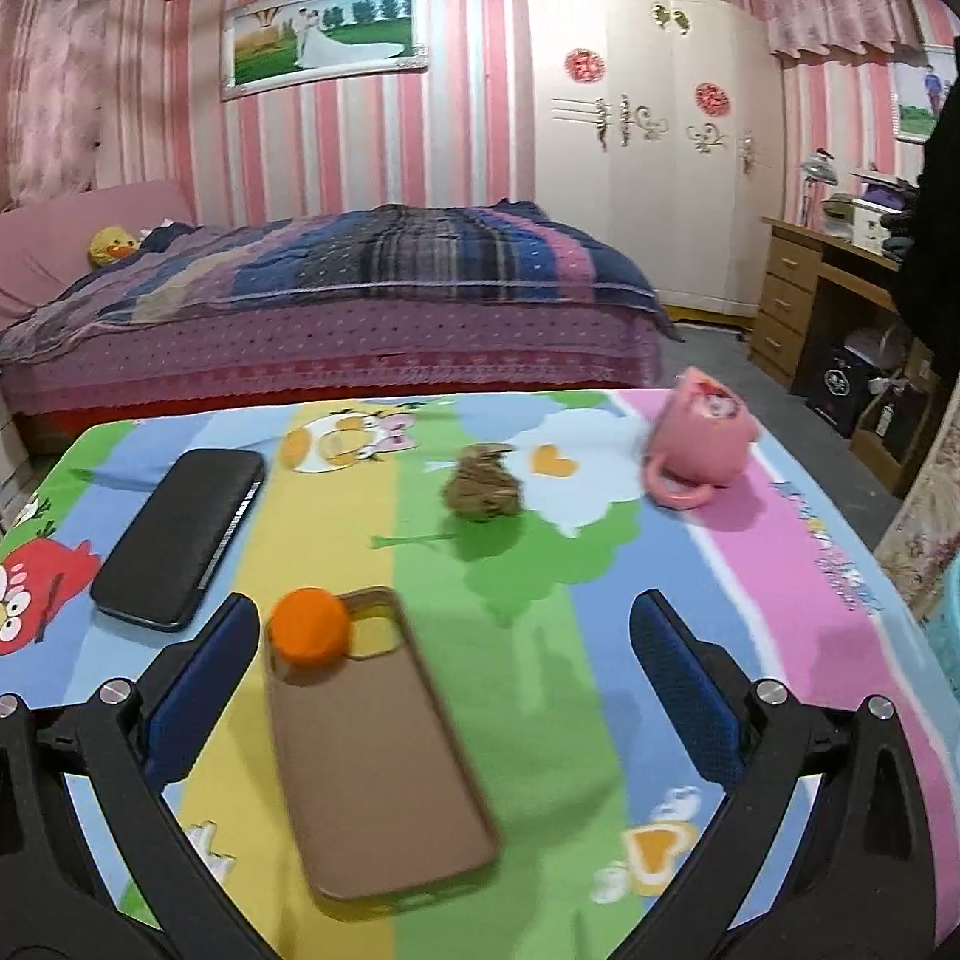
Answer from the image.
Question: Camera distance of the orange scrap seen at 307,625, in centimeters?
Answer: 20.3 centimeters

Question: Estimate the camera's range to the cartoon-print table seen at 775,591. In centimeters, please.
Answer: 21.7 centimeters

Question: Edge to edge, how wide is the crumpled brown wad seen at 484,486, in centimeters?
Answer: 4.3 centimeters

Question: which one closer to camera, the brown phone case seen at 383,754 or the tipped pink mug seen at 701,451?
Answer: The brown phone case

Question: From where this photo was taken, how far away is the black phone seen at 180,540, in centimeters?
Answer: 25.2 centimeters

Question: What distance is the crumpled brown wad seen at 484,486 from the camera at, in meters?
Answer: 0.265 meters

